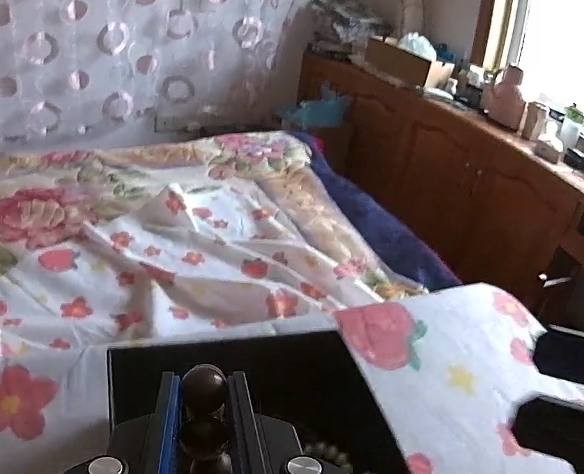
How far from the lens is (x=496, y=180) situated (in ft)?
4.360

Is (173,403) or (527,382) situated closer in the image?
(173,403)

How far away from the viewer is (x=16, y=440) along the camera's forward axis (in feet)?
0.598

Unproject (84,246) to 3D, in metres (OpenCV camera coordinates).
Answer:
(-0.400, 0.013, 0.765)

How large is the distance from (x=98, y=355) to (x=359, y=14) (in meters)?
2.137

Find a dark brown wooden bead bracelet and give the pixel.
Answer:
[205,432]

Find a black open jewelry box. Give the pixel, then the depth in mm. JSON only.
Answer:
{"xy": [316, 362], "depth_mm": 236}

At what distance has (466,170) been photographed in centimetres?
142.8

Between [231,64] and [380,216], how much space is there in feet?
3.977

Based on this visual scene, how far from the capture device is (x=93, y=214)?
2.857 feet

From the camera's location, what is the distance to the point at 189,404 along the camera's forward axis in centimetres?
11.0

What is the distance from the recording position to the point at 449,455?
243 millimetres

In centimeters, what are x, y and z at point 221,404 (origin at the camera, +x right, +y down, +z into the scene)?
(-1.9, 4.6, 11.2)

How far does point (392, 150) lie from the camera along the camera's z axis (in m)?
1.721

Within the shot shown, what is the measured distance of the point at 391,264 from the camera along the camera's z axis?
0.971m

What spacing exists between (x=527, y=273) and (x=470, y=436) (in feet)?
3.909

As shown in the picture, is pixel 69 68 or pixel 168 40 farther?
pixel 168 40

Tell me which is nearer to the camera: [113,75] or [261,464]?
[261,464]

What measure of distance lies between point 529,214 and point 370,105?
0.842m
